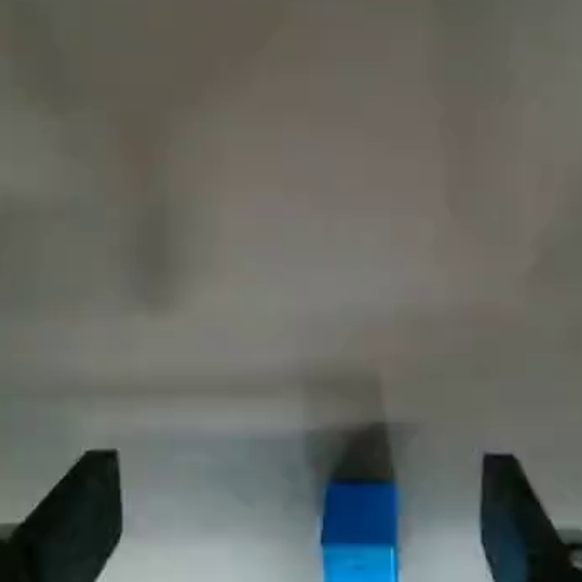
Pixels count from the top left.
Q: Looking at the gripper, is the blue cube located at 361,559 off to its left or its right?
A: Right
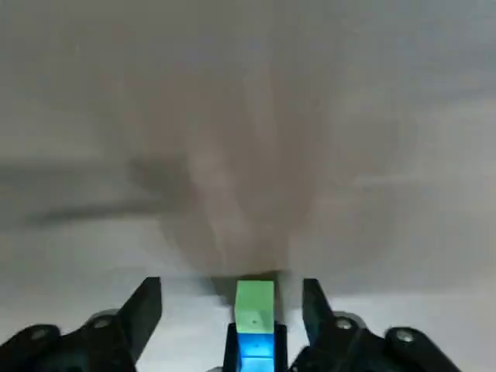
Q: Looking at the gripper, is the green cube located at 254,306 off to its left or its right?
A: Right
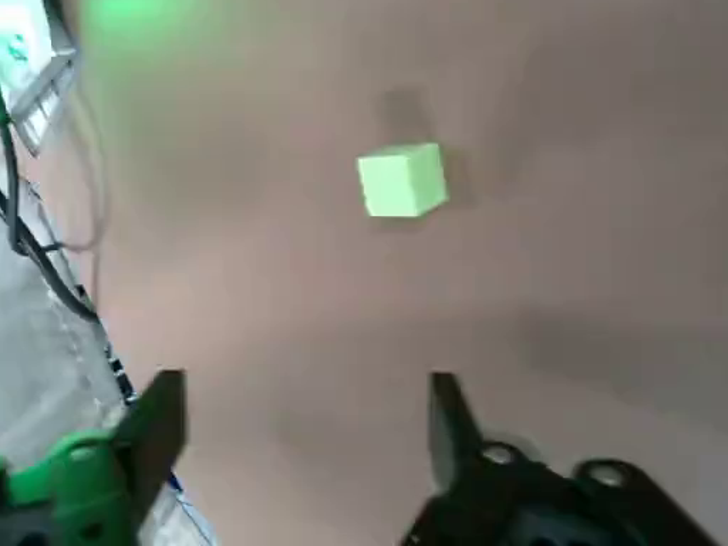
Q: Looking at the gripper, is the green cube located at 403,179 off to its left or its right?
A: Right
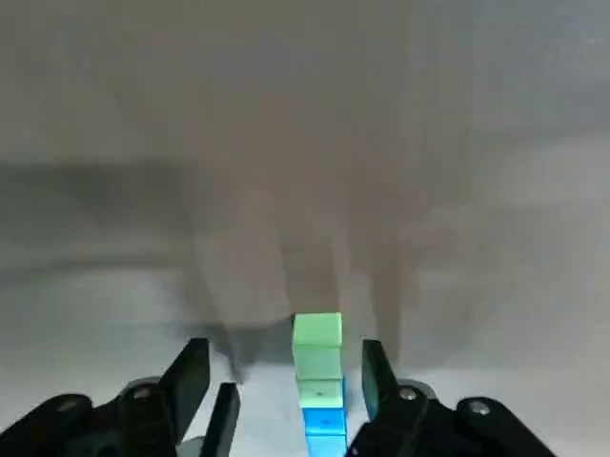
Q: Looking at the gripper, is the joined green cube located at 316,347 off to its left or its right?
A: Right
